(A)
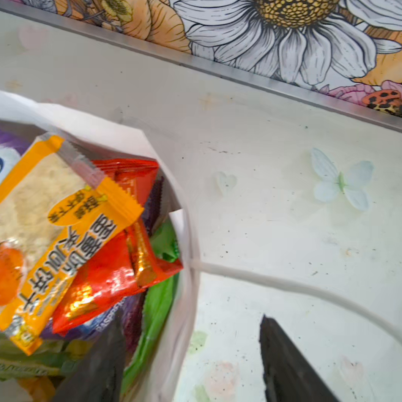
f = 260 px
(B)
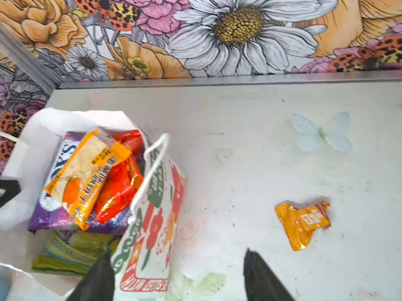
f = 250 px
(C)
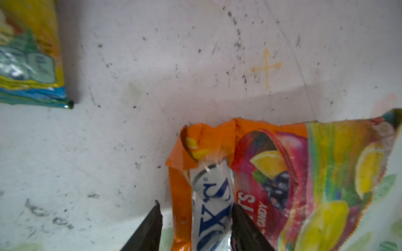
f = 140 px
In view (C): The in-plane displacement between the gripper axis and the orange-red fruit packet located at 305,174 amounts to 6.2 centimeters right and 3.3 centimeters up.
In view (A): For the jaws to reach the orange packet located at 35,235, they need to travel 8.4 centimeters left, 0.3 centimeters up and 5.3 centimeters forward.
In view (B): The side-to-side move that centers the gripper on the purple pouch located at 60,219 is 13.8 centimeters left.
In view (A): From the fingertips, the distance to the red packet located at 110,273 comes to 6.8 centimeters.
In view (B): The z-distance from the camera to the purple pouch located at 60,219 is 29.8 centimeters.
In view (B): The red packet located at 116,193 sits 28.8 centimeters from the camera.
